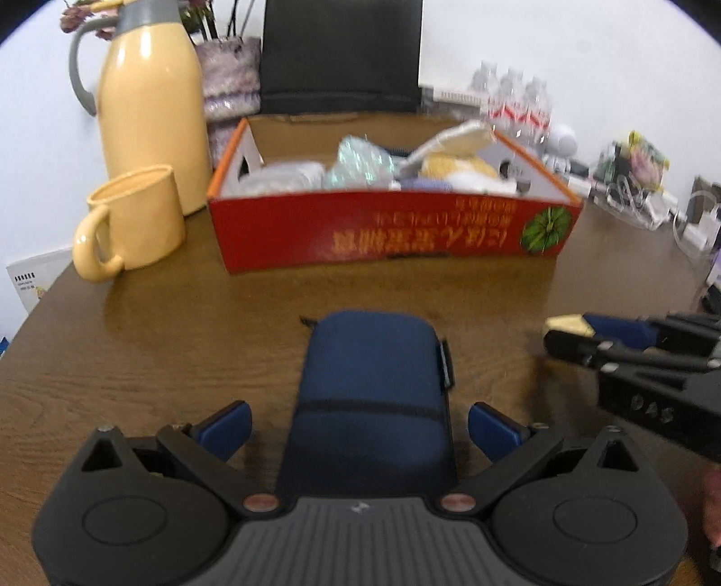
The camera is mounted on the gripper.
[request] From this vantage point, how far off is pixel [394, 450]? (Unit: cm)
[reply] roughly 12.3 cm
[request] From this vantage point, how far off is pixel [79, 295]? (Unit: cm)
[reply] roughly 23.3 cm
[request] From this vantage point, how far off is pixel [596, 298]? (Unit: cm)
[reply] roughly 25.6 cm
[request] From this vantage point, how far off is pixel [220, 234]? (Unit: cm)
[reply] roughly 22.4 cm
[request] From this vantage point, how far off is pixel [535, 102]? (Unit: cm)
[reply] roughly 51.0 cm
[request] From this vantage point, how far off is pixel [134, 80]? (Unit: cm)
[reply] roughly 21.7 cm
